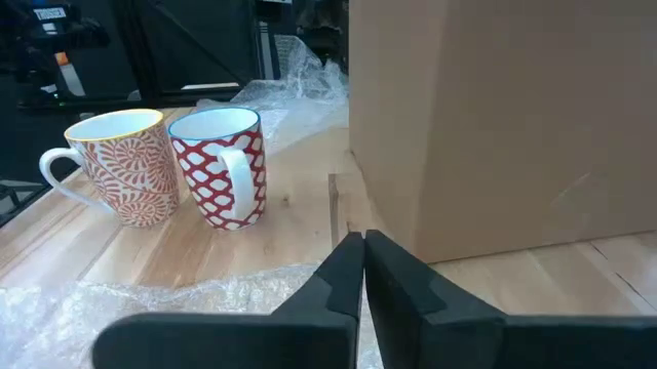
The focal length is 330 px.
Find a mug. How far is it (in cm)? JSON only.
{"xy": [119, 150], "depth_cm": 29.8}
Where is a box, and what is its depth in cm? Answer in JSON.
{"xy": [503, 109], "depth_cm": 19.9}
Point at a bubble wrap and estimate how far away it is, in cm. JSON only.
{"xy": [53, 318], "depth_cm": 25.7}
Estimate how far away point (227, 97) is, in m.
0.739
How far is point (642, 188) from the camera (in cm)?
26.3
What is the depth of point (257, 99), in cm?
69.8
